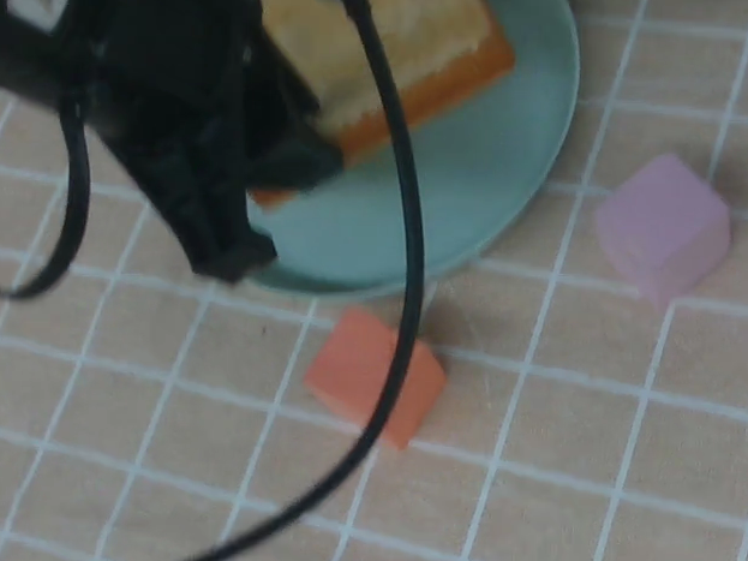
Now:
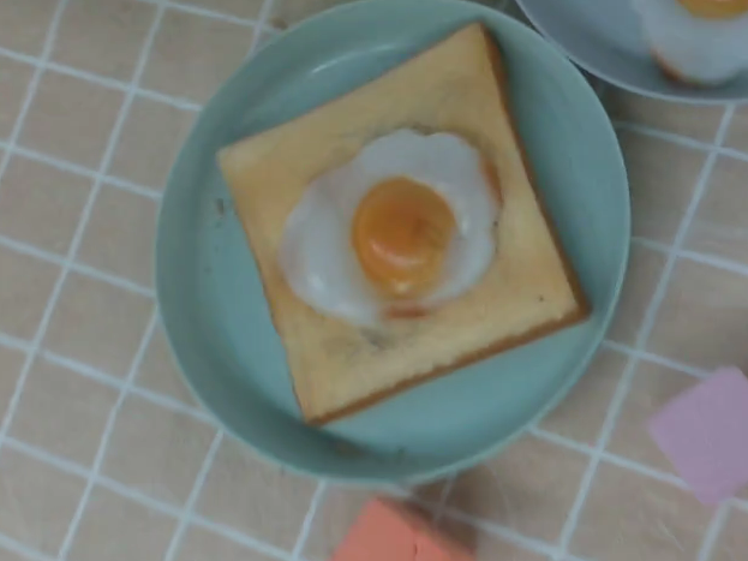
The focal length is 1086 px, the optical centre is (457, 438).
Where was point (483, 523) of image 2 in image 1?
[453, 350]
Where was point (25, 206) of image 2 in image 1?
[21, 143]
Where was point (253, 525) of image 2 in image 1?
[235, 383]
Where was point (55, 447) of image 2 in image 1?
[44, 341]
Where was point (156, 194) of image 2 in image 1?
hidden
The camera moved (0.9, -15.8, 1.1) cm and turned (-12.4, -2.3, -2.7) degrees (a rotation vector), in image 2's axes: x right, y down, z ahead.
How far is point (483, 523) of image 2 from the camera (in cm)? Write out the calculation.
Same point in image 1: (453, 350)
Lens distortion: small
Corrected for the turn = (453, 350) rotated by (12.4, 2.3, 2.7) degrees = (508, 106)
Disparity in y = 106 - 523 = -417 px
Pixels from centre = 106 - 438 = -332 px
Depth = (focal length × move down - pixels from centre × move ahead) / disparity = (1086 × (-15.8) - (-332) × 1.1) / (-417) = (-17158.8 - (-365.2)) / (-417) = -16793.6 / (-417) = 40.3 cm
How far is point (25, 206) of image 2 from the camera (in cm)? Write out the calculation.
Same point in image 1: (21, 143)
Lens distortion: small
Corrected for the turn = (21, 143) rotated by (12.4, 2.3, 2.7) degrees = (55, -144)
Disparity in y = -144 - 206 = -350 px
Pixels from centre = -144 - 438 = -582 px
Depth = (focal length × move down - pixels from centre × move ahead) / disparity = (1086 × (-15.8) - (-582) × 1.1) / (-350) = (-17158.8 - (-640.2)) / (-350) = -16518.6 / (-350) = 47.2 cm
